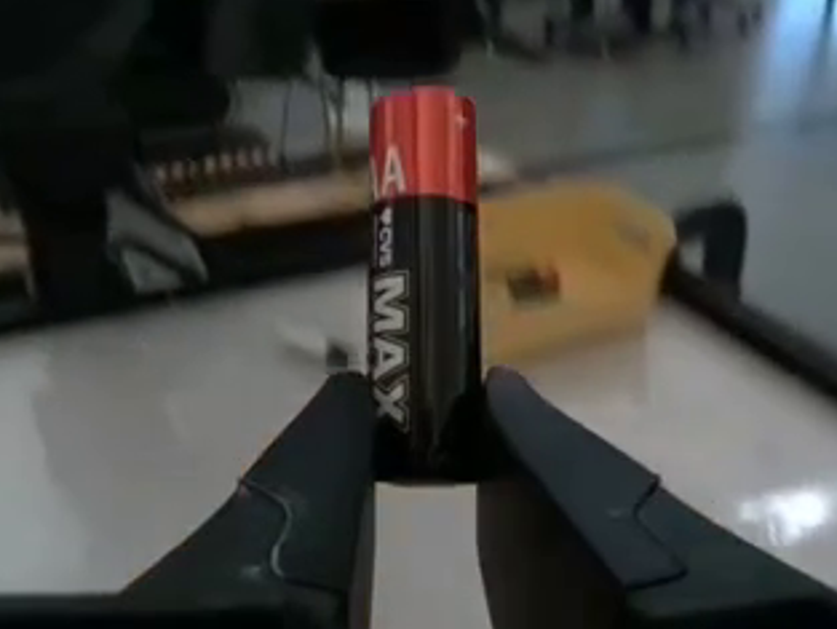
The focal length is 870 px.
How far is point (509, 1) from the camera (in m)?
4.983
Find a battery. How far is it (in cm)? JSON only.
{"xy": [423, 271], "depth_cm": 10.5}
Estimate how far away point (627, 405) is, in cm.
47.4
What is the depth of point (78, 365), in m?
0.531
